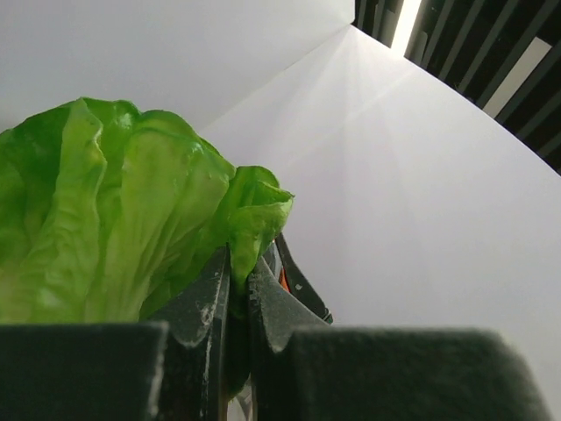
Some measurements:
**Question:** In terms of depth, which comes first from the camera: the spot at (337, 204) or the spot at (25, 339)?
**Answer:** the spot at (25, 339)

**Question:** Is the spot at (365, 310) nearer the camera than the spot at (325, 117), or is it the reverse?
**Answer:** the spot at (365, 310)

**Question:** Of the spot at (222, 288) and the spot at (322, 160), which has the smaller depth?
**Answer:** the spot at (222, 288)

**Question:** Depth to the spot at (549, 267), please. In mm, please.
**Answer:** approximately 792 millimeters

